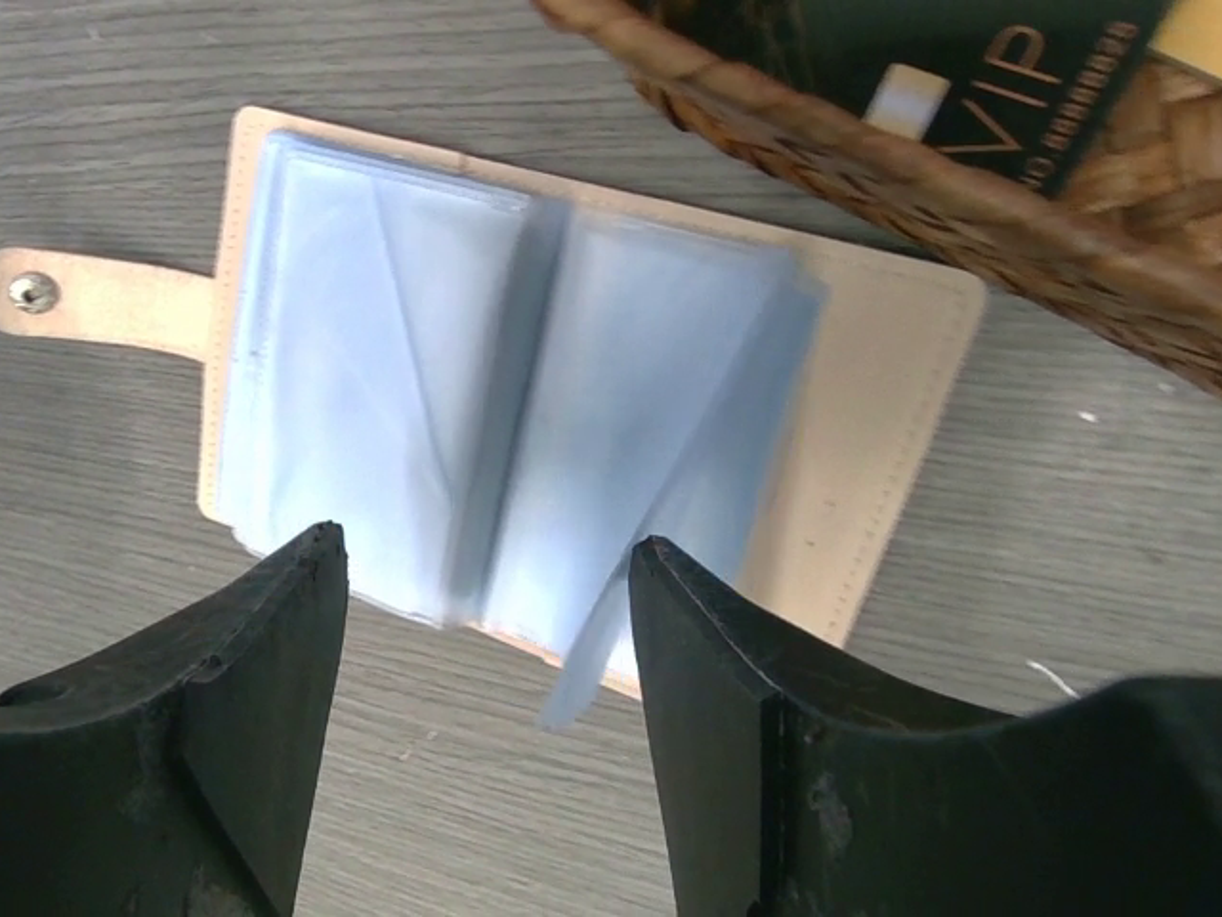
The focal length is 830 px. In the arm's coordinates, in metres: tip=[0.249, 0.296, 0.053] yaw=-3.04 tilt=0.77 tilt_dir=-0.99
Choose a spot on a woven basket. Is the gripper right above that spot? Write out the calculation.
Woven basket: at (1169, 180)
Spot straight below the gripper: (547, 511)
Offset right in the picture ≈ 0.101 m
Offset up in the picture ≈ 0.066 m
Picture right, in the arm's axes = (cos(yaw), sin(yaw)) = (cos(-3.04), sin(-3.04)) = (-0.995, -0.101)
Picture up, in the arm's axes = (-sin(yaw), cos(yaw)) = (0.101, -0.995)
Move = offset right × picture right + offset up × picture up = 0.101 × (-0.995, -0.101) + 0.066 × (0.101, -0.995) = (-0.094, -0.076) m
Goal = tip + move = (0.249, 0.296) + (-0.094, -0.076) = (0.155, 0.220) m
Length of the move = √((-0.094)² + (-0.076)²) = 0.121 m
Lined up (within 0.02 m)? 0.121 ≥ 0.02, so no
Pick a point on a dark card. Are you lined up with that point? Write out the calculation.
Dark card: at (990, 77)
Spot straight below the gripper: (547, 511)
Offset right in the picture ≈ 0.072 m
Offset up in the picture ≈ 0.080 m
Picture right, in the arm's axes = (cos(yaw), sin(yaw)) = (cos(-3.04), sin(-3.04)) = (-0.995, -0.101)
Picture up, in the arm's axes = (-sin(yaw), cos(yaw)) = (0.101, -0.995)
Move = offset right × picture right + offset up × picture up = 0.072 × (-0.995, -0.101) + 0.080 × (0.101, -0.995) = (-0.064, -0.087) m
Goal = tip + move = (0.249, 0.296) + (-0.064, -0.087) = (0.185, 0.209) m
Length of the move = √((-0.064)² + (-0.087)²) = 0.108 m
Lined up (within 0.02 m)? 0.108 ≥ 0.02, so no
